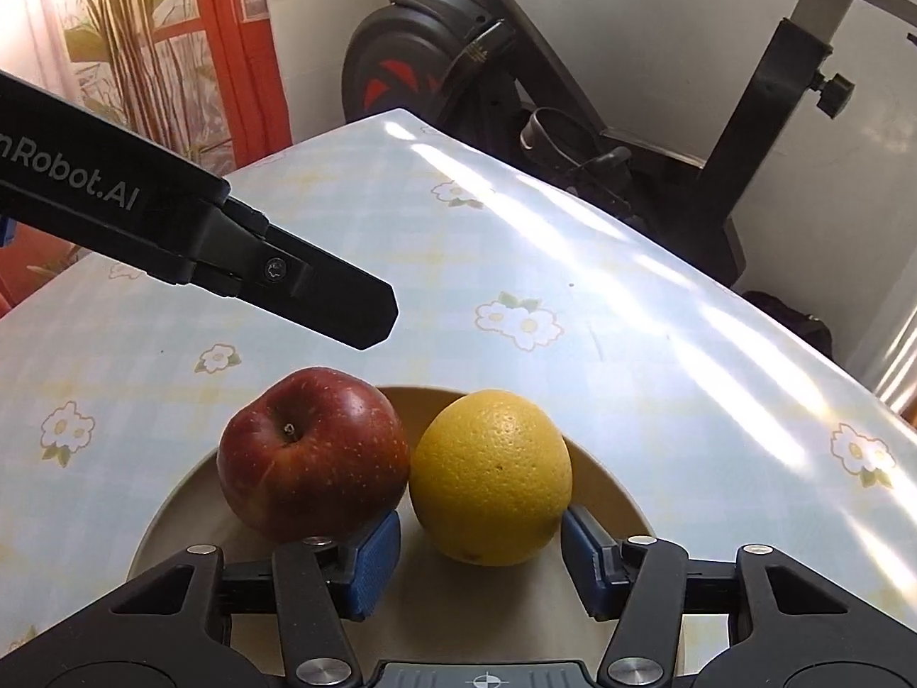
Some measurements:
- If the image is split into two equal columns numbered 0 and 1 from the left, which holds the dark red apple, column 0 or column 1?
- column 0
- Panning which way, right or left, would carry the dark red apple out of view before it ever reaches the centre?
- right
